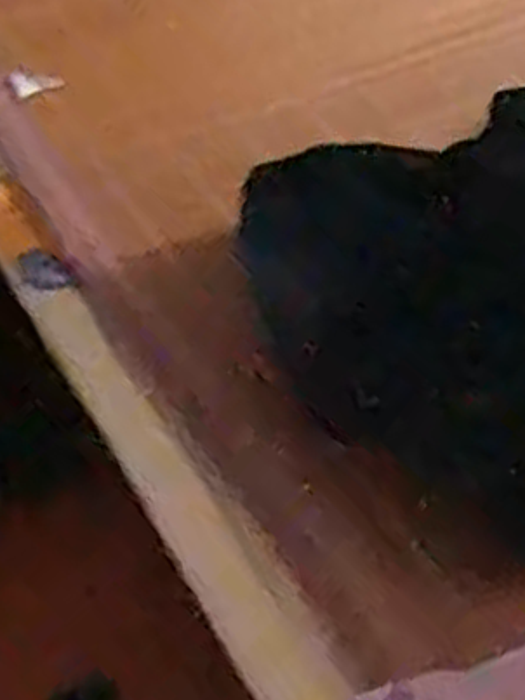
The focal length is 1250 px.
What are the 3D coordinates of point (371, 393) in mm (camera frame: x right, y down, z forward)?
(58, 23, 674)

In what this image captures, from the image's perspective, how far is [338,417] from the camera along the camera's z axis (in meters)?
0.68

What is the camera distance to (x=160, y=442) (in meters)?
0.68

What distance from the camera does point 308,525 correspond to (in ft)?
2.19

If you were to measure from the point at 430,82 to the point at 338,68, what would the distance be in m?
0.14

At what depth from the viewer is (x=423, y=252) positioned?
66.4cm

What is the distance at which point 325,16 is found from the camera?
102.9 cm

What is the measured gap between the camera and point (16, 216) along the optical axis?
2.755 feet

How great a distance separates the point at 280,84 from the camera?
3.286ft

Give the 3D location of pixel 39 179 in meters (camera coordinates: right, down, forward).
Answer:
(-0.153, -0.117, 0.854)

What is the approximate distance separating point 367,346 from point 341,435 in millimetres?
49

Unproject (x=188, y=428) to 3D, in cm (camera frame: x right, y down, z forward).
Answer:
(-4.0, 4.2, 68.5)

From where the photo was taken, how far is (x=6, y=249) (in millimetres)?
828

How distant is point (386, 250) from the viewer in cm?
67.2

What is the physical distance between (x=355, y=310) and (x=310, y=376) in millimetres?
44
